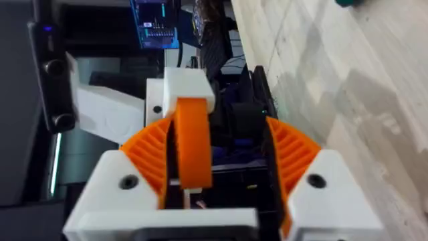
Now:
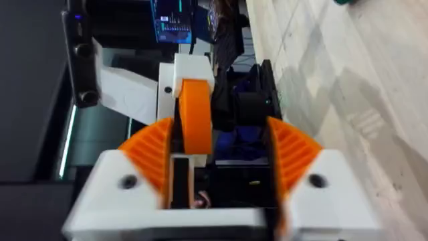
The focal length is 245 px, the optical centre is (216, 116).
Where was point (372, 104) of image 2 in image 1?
[388, 116]
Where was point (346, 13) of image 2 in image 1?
[349, 16]
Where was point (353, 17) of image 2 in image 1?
[359, 19]
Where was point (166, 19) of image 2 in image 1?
[150, 24]
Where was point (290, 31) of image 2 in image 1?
[284, 36]
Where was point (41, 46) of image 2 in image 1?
[20, 61]
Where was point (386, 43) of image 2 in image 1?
[402, 48]
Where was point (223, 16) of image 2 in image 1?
[209, 20]
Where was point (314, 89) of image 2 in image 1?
[317, 97]
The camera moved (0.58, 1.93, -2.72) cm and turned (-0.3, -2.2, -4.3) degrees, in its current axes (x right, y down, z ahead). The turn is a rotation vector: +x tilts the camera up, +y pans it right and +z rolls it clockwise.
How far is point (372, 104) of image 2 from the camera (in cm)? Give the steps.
Same point in image 1: (388, 116)
Lens distortion: small
With the camera's turn undone = (388, 116) rotated by (0.3, 2.2, 4.3) degrees = (402, 128)
Disparity in x = 402 - 372 = 30 px
Pixels from centre = 402 - 216 = 186 px
Depth = (focal length * move right - pixels from centre * move ahead) / disparity = (245 * 0.58 - 186 * (-2.72)) / 30 = (142.1 - (-505.92)) / 30 = 648.02 / 30 = 21.6 cm
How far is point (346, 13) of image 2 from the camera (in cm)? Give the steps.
Same point in image 1: (349, 16)
Lens distortion: small
With the camera's turn undone = (349, 16) rotated by (0.3, 2.2, 4.3) degrees = (369, 23)
Disparity in x = 369 - 346 = 23 px
Pixels from centre = 369 - 216 = 153 px
Depth = (focal length * move right - pixels from centre * move ahead) / disparity = (245 * 0.58 - 153 * (-2.72)) / 23 = (142.1 - (-416.16)) / 23 = 558.26 / 23 = 24.3 cm
